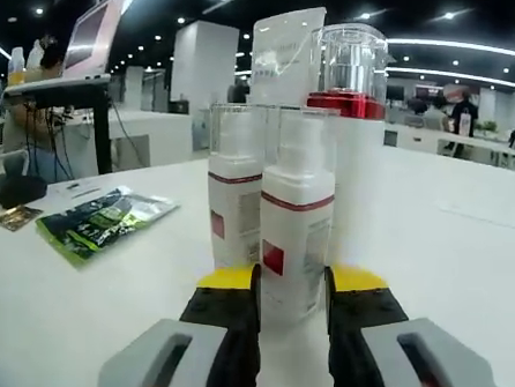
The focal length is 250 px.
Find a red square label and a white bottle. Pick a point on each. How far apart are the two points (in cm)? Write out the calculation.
Red square label: at (271, 254), depth ≈ 10.7 cm
White bottle: at (297, 196), depth ≈ 9.7 cm
Gap in the image plane ≈ 3.1 cm
Depth gap = 10.7 - 9.7 = 1.0 cm
Straight-line distance = sqrt(gap in the image plane^2 + depth gap^2) = sqrt(3.1^2 + 1.0^2) = 3.3 cm
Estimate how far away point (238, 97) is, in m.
3.746
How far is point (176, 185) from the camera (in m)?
0.359
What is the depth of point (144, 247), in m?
0.189
